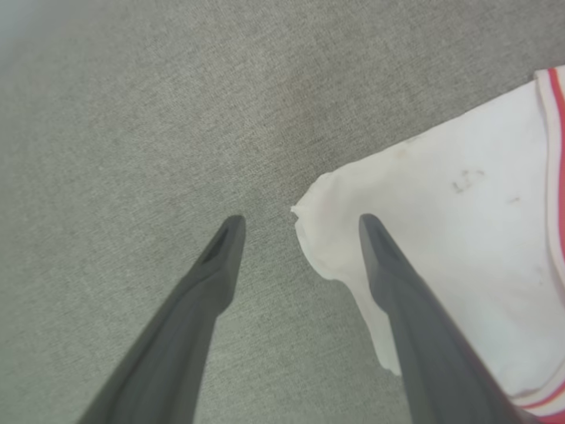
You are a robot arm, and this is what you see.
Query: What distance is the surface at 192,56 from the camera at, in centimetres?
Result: approximately 14.7 cm
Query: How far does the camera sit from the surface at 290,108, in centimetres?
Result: approximately 13.4 cm
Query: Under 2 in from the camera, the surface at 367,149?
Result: nope
